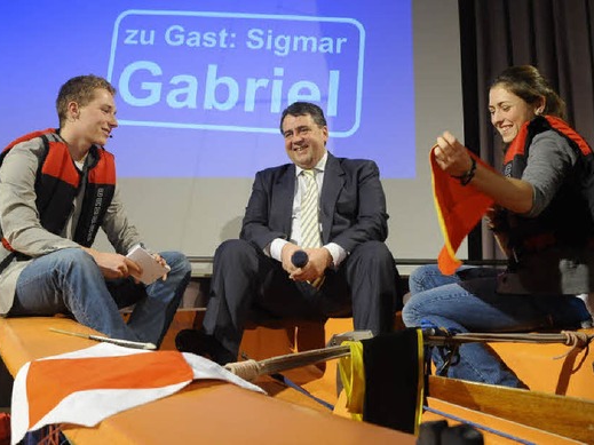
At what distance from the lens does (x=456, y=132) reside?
3190 millimetres

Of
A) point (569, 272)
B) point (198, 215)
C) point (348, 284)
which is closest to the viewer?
point (569, 272)

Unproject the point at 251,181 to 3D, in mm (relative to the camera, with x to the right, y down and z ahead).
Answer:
(-205, -185, 3033)

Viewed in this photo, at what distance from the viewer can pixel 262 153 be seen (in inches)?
120

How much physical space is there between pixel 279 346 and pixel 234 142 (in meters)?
1.14

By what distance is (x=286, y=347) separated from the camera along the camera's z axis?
2.30m

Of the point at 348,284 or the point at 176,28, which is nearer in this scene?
the point at 348,284

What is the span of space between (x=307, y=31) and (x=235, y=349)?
6.05ft

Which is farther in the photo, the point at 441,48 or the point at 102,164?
the point at 441,48

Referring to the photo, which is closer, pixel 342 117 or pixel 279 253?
pixel 279 253

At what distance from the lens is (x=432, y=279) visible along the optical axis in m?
2.02

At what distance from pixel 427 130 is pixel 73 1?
179cm

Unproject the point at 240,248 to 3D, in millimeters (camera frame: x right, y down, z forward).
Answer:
(-173, 81, 2081)

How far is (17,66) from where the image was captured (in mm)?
3118

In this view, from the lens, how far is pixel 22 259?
77.0 inches

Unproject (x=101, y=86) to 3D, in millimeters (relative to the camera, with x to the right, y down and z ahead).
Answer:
(-654, -455, 2252)

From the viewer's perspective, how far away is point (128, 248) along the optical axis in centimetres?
238

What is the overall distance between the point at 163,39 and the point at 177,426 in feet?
9.38

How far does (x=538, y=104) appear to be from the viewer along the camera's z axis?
1.88 metres

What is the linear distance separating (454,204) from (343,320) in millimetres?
830

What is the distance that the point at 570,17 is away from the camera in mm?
3468

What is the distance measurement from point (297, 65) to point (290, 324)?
1398mm

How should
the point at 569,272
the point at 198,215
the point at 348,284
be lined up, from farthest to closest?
the point at 198,215 > the point at 348,284 > the point at 569,272
